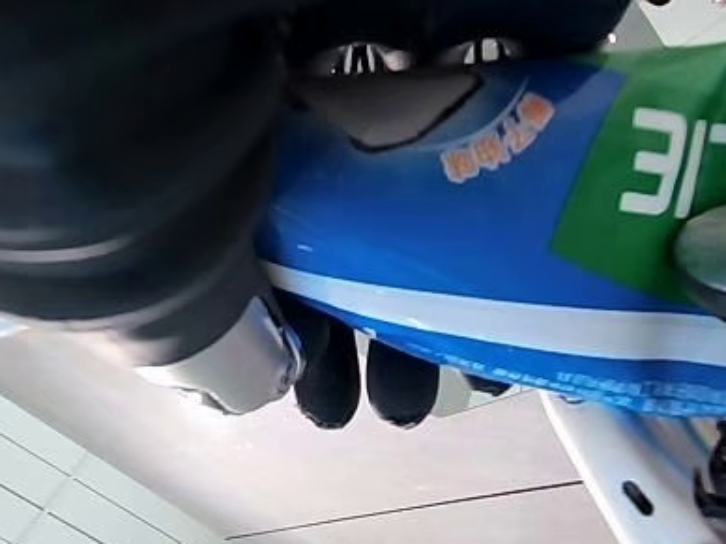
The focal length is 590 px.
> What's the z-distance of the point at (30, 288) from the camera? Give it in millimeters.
I'd estimate 70 millimetres.
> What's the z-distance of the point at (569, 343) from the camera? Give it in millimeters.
I'd estimate 84 millimetres.
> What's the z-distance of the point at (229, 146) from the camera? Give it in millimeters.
I'd estimate 70 millimetres.
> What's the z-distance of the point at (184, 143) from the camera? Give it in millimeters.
I'd estimate 65 millimetres.
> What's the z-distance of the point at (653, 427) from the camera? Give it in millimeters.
I'd estimate 106 millimetres.
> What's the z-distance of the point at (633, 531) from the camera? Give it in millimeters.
I'd estimate 111 millimetres.
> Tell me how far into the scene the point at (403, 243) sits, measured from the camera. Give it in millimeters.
That's 86 millimetres.
